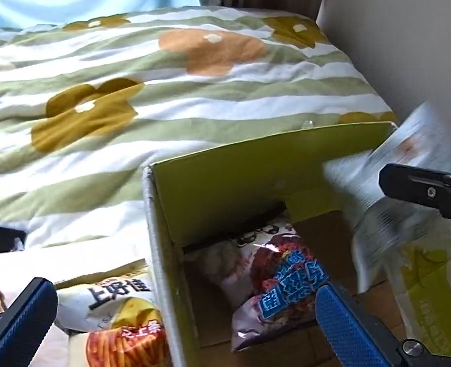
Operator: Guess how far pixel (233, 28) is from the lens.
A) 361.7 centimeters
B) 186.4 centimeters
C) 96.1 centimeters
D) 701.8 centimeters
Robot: C
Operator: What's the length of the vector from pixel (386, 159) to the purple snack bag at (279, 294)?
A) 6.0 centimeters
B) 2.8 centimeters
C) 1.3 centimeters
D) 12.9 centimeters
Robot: D
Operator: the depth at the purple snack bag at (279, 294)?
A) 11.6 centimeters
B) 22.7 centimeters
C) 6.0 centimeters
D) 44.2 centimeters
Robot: B
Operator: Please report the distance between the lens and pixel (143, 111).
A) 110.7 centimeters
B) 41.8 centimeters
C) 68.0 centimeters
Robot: C
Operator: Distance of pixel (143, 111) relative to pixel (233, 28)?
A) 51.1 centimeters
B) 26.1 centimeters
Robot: A
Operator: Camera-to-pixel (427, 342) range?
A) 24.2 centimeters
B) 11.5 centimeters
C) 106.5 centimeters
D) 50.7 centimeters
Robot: A
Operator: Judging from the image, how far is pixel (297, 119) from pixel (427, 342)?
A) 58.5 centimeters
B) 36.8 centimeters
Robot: A
